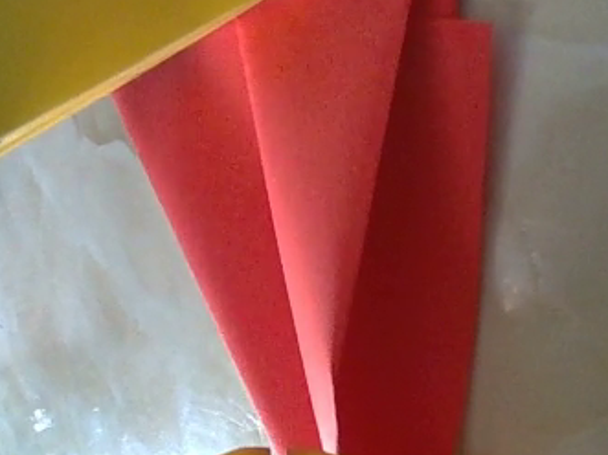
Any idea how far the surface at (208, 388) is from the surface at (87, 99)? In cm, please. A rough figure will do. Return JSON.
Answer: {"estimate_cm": 9}
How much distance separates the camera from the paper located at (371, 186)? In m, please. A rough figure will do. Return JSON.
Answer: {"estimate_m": 0.09}
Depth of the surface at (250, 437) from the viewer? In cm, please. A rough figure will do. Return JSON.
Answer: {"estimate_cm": 14}
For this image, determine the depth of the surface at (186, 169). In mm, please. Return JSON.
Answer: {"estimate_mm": 123}
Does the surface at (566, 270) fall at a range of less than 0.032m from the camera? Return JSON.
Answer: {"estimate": false}
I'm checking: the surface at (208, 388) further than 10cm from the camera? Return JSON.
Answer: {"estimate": true}
